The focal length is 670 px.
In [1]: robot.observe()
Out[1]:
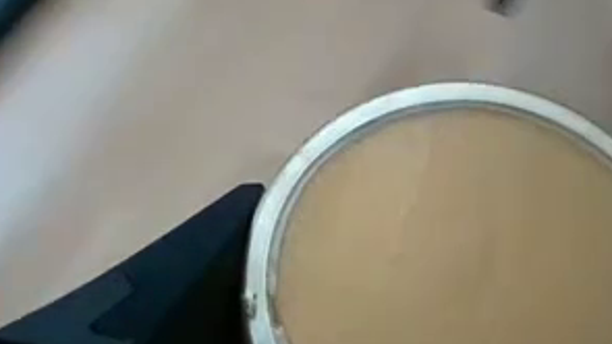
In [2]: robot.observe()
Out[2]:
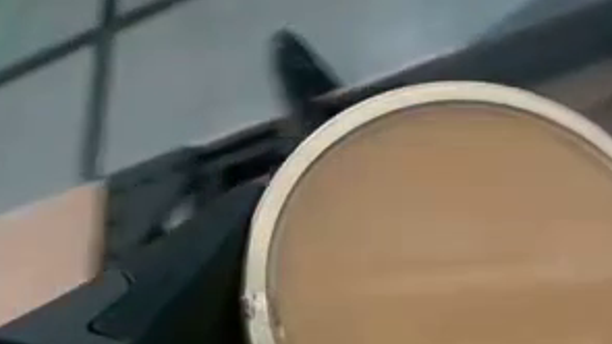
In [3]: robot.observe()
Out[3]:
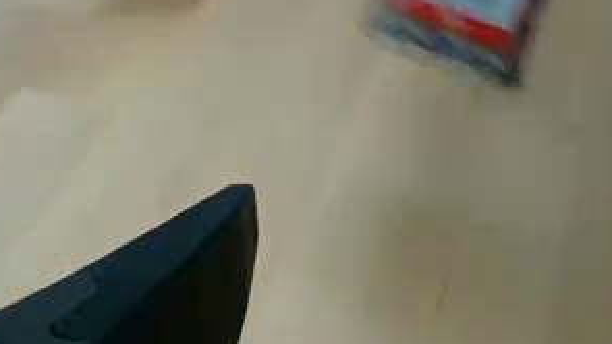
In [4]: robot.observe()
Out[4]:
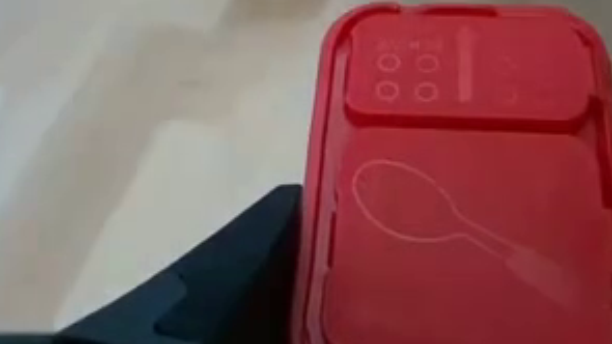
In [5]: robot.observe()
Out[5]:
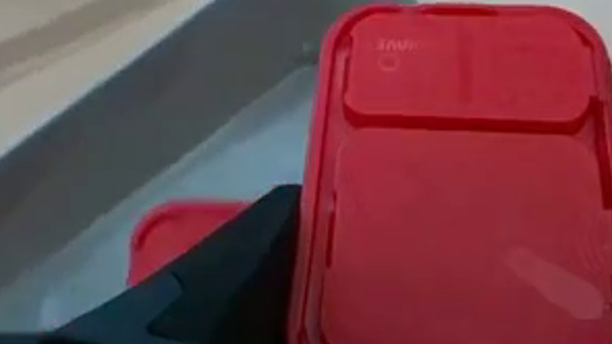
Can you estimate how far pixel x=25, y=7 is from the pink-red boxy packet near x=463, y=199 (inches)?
Around 8.7 inches.
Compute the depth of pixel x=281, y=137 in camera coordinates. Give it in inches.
Around 9.3 inches.
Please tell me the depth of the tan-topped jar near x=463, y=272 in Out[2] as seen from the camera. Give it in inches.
Around 3.6 inches.
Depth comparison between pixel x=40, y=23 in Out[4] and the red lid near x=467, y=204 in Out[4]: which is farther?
Pixel x=40, y=23 in Out[4].
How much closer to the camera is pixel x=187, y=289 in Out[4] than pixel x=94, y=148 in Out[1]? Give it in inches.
11.9 inches.
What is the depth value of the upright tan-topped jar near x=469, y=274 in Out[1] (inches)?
Around 3.5 inches.
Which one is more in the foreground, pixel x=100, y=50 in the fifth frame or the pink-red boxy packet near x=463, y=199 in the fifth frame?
The pink-red boxy packet near x=463, y=199 in the fifth frame.
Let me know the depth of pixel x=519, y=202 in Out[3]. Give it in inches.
Around 10.0 inches.
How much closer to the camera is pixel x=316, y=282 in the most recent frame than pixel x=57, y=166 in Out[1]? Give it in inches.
11.1 inches.
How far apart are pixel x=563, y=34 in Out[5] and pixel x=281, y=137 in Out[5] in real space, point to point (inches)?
Around 5.6 inches.
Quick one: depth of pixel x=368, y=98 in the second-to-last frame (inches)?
Around 3.9 inches.
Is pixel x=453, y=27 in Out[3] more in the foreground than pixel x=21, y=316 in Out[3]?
No.
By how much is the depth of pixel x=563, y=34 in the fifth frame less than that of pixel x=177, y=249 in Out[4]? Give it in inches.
6.6 inches.
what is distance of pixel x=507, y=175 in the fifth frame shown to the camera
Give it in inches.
Around 3.7 inches.
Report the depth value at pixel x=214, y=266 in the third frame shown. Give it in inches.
Around 3.5 inches.
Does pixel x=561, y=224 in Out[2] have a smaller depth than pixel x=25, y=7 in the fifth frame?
Yes.
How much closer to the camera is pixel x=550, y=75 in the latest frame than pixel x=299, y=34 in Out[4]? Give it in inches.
8.4 inches.
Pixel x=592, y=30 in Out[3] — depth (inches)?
Around 12.4 inches.
